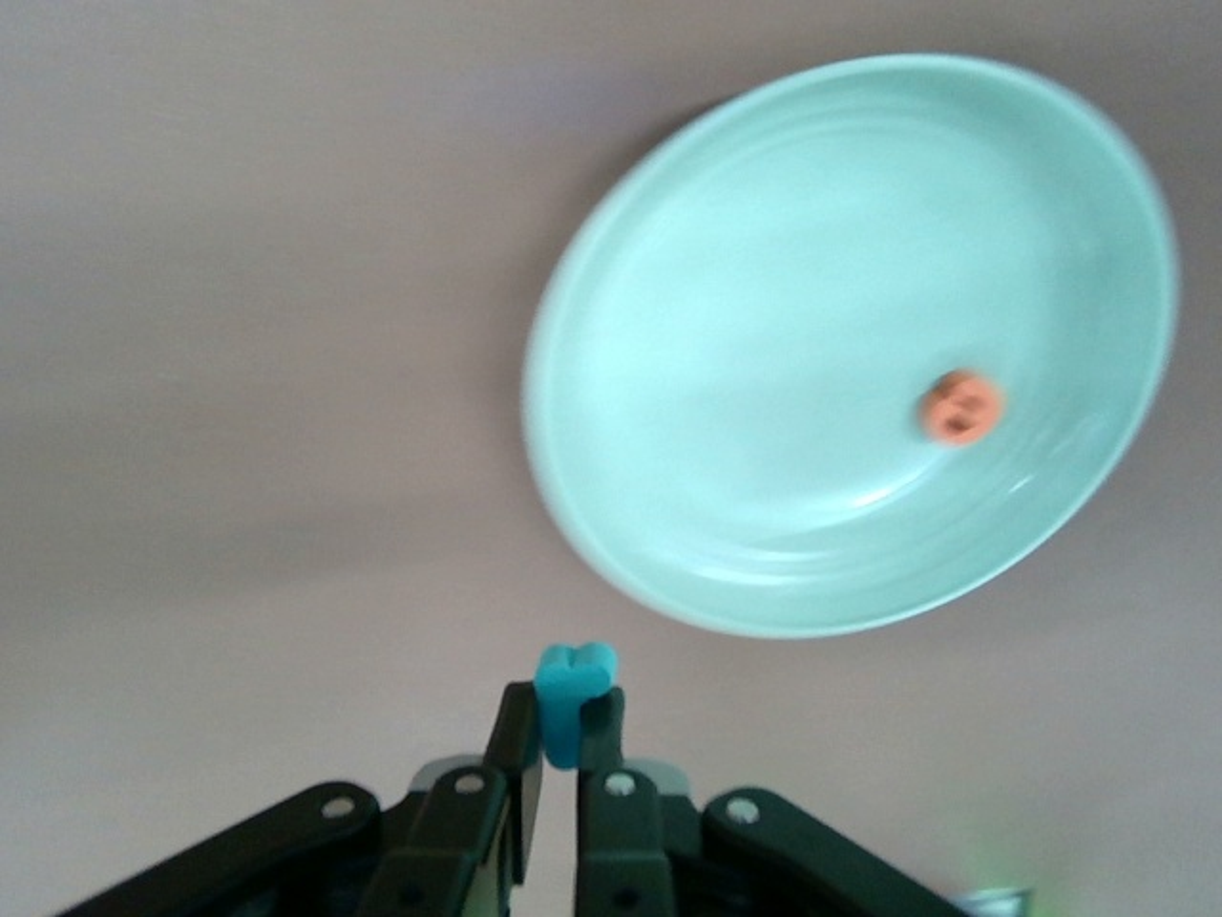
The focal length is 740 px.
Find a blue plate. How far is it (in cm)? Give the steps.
Position in the image: (871, 228)
Opposite edges: (558, 520), (1144, 168)
Size in pixels = sqrt((1144 - 558)^2 + (520 - 168)^2) = 684 px
True size: about 19.6 cm
Distance from the camera = focal length * true size / size in pixels = 740 * 19.6 / 684 = 21.2 cm
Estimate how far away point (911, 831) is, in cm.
41.4
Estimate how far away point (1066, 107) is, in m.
0.188
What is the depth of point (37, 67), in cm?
19.7
